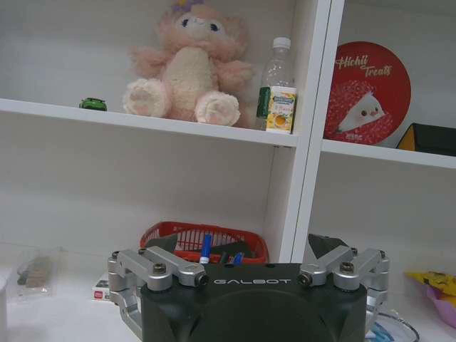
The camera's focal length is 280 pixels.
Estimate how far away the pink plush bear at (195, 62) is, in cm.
55.8
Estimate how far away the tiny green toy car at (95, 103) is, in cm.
47.8
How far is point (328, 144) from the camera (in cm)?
43.5
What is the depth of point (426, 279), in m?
0.63
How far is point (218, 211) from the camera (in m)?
0.69
